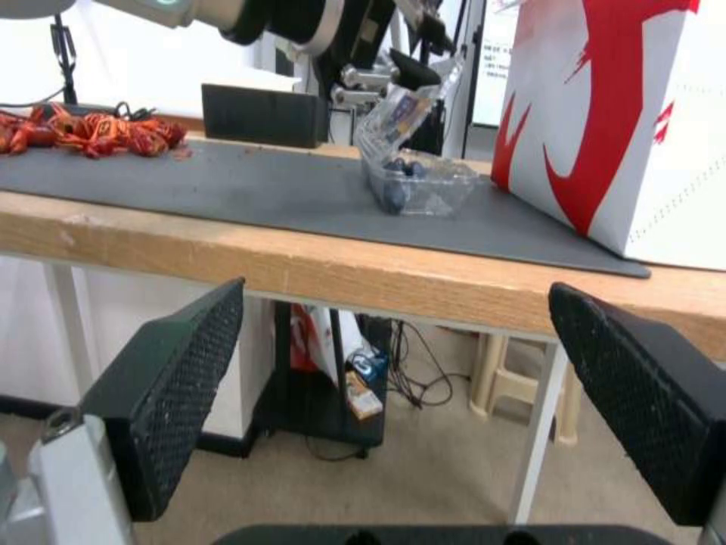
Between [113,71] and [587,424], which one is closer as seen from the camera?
[113,71]

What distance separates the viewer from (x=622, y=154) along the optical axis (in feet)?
0.935

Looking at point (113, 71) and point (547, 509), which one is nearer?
point (113, 71)

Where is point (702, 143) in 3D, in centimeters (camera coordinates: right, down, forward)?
(24.3, -7.0, 26.2)

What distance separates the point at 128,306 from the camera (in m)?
1.034

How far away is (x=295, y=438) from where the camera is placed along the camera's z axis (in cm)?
122.6

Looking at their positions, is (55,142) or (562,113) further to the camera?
(55,142)

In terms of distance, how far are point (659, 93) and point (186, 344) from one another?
0.320 m

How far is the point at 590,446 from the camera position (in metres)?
1.325

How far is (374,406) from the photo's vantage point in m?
1.252

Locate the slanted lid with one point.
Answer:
(400,113)

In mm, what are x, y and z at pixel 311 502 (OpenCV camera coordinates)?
(-148, 488, 1043)

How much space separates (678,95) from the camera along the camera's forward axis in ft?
0.828

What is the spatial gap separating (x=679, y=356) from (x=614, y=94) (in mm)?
281

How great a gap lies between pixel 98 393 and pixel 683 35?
34.4 cm

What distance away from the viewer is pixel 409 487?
1.114m

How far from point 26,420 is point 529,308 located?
1.587 metres

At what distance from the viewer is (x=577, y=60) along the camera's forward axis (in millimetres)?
332
